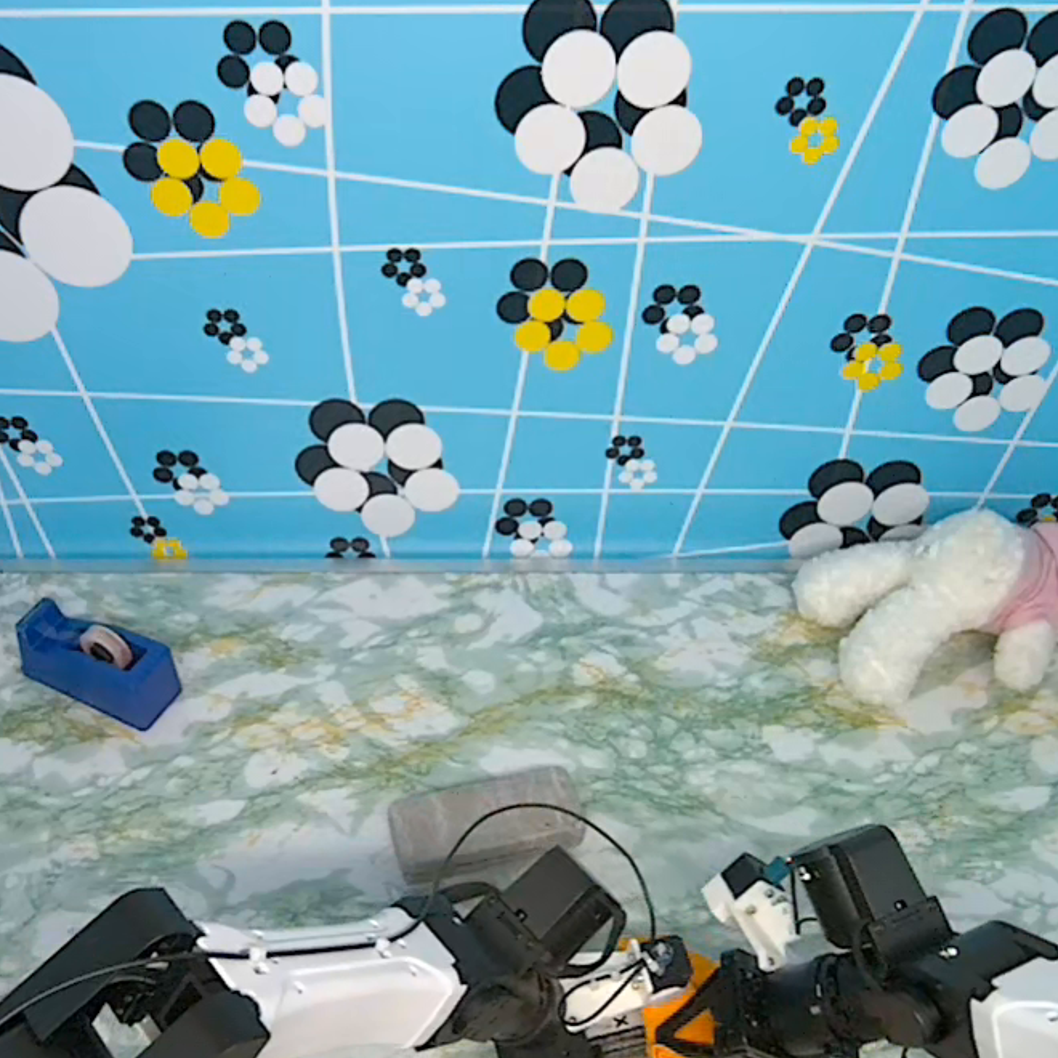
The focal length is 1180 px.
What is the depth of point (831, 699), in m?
1.117
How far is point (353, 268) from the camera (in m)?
1.018
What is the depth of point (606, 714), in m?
1.113
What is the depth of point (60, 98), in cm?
90.1
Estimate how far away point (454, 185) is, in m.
0.958
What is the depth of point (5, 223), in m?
0.978
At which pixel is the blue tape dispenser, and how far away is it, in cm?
(127, 678), 106.4 cm
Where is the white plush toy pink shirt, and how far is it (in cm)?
(1029, 585), 107.6 cm
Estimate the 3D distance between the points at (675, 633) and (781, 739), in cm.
15.3
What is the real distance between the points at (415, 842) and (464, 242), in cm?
51.1
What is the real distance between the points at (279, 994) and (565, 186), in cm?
71.4
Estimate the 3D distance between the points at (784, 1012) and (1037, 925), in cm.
34.9
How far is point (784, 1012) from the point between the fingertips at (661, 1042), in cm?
11.9
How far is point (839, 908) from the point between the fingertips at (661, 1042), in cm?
19.1
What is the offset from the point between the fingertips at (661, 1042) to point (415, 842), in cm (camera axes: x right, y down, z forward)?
-17.8, -12.3, 14.1
